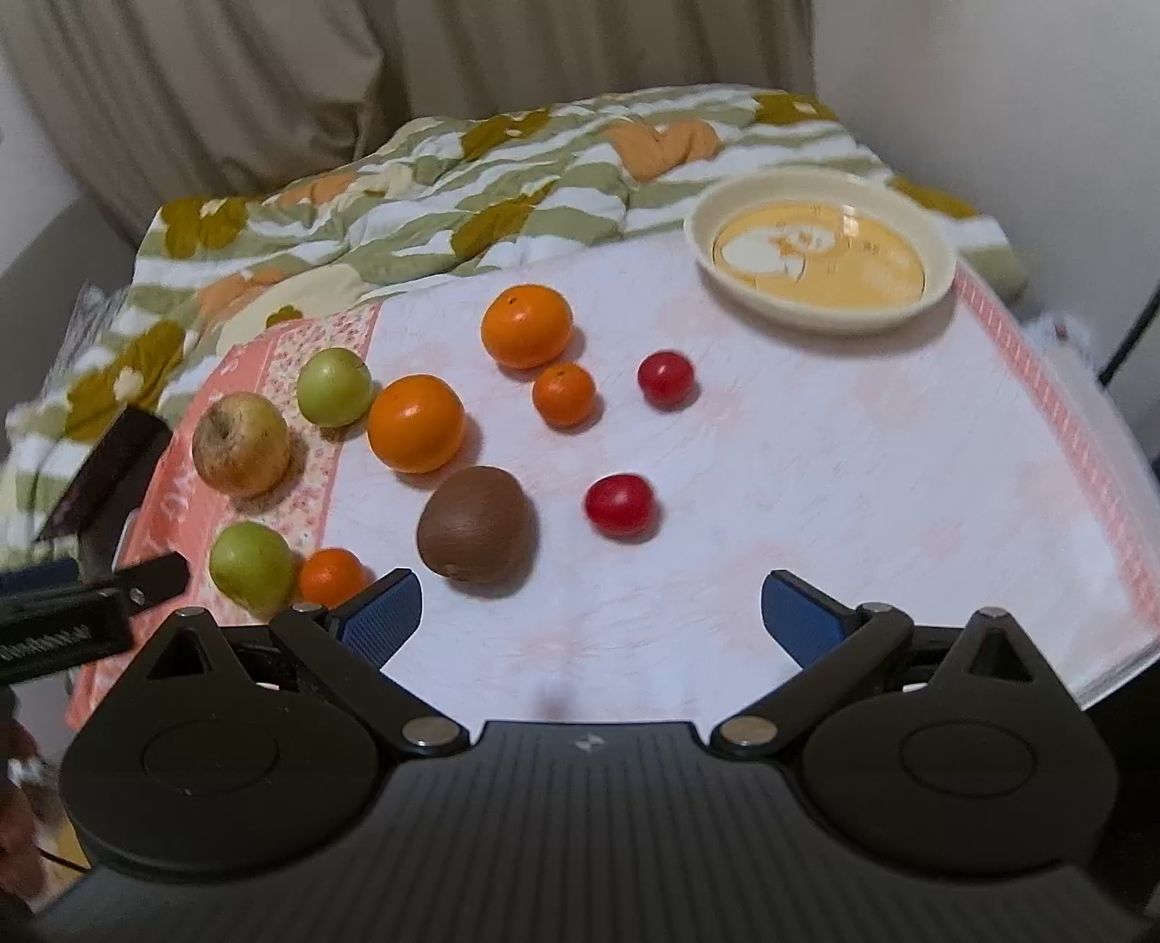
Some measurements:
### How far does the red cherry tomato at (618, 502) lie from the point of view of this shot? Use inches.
~10.0 in

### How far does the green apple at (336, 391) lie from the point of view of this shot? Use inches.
~12.7 in

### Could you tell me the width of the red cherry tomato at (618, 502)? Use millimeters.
~33 mm

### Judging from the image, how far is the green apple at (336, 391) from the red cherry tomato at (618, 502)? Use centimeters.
~20.0 cm

